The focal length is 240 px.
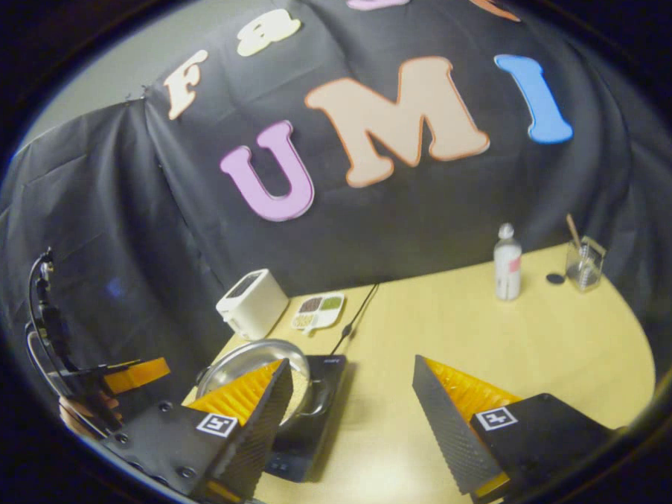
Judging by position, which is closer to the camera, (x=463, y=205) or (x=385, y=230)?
(x=463, y=205)

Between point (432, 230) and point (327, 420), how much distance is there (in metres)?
0.553

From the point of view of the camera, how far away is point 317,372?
0.425 metres

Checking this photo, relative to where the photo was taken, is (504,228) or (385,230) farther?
(385,230)

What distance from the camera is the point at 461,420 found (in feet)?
0.196

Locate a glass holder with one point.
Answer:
(584, 263)

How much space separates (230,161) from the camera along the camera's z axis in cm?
65.4

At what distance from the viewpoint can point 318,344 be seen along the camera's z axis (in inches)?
23.18

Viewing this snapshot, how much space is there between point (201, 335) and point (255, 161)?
2.632 feet

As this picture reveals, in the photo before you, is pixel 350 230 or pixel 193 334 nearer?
pixel 350 230

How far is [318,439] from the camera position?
10.51 inches

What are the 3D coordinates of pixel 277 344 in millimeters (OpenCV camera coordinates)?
(-107, 187, 393)

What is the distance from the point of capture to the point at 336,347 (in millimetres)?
534

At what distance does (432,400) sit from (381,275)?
0.634 meters

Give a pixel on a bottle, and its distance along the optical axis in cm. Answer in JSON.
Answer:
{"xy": [507, 262], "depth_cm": 39.5}

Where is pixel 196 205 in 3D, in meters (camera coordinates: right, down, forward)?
(-0.544, -0.211, 0.798)

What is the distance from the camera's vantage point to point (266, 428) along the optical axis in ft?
0.251

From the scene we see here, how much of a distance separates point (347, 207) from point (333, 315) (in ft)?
1.137

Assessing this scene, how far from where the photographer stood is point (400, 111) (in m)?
0.448
